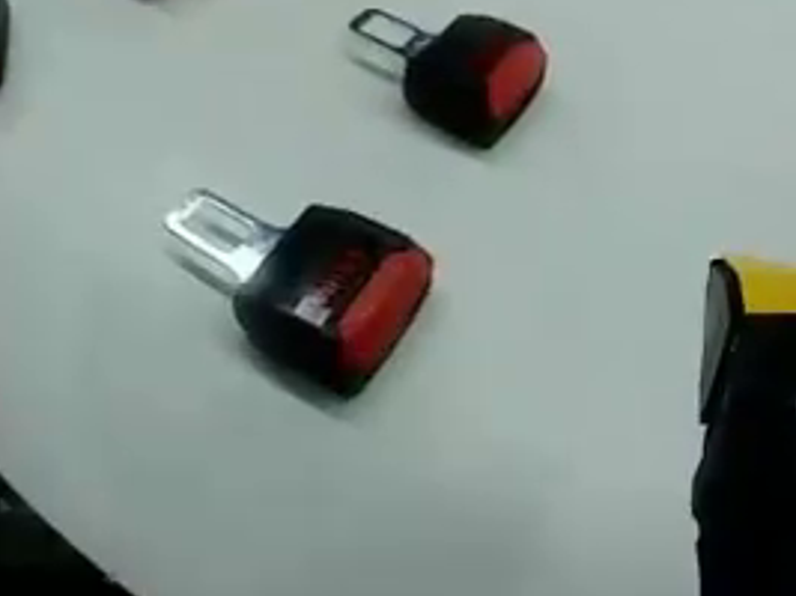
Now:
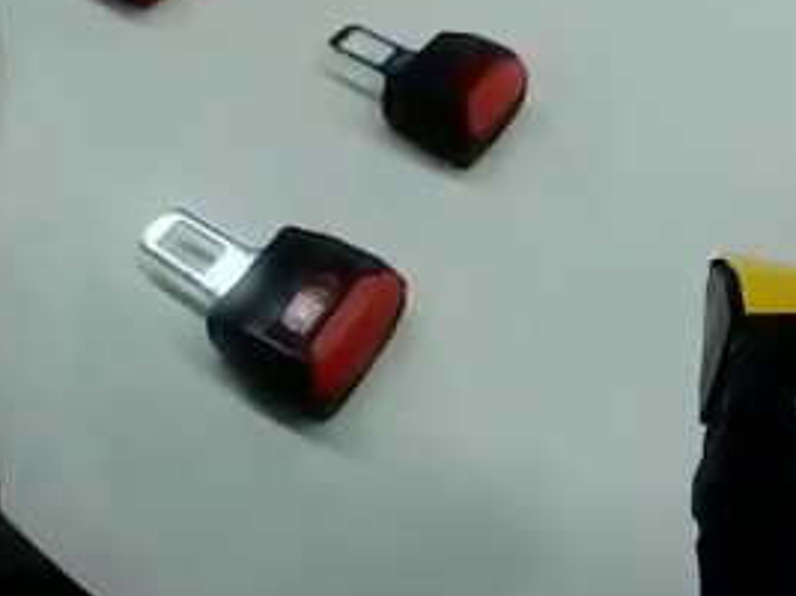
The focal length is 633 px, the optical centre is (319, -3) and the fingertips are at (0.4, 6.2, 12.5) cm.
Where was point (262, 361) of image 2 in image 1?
[288, 340]
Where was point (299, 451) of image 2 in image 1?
[323, 431]
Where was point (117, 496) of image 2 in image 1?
[141, 480]
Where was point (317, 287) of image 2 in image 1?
[344, 265]
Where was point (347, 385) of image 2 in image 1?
[373, 363]
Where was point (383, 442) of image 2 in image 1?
[407, 422]
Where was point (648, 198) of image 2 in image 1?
[663, 181]
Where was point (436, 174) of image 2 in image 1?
[457, 154]
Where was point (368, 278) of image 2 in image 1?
[394, 255]
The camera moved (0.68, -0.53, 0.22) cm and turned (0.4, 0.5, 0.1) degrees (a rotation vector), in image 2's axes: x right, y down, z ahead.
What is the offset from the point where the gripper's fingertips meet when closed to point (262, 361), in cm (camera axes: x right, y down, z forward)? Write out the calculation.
Match in image 1: (288, 340)
Lens distortion: too large to triangulate
Depth by eye ≈ 16.4 cm
Right of the camera ≈ -1.7 cm
Down from the camera ≈ 10.8 cm
From the fingertips = (right, down, depth) - fingertips = (-1.7, 10.8, 16.4) - (0.4, 6.2, 12.5) = (-2.1, 4.6, 3.9) cm
If I closed now, would that point be between the fingertips? no
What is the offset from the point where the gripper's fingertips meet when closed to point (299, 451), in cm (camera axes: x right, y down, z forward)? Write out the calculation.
Match in image 1: (323, 431)
Lens distortion: too large to triangulate
Depth by eye ≈ 15.7 cm
Right of the camera ≈ -0.6 cm
Down from the camera ≈ 13.9 cm
From the fingertips = (right, down, depth) - fingertips = (-0.6, 13.9, 15.7) - (0.4, 6.2, 12.5) = (-1.0, 7.7, 3.2) cm
If I closed now, would that point be between the fingertips? no
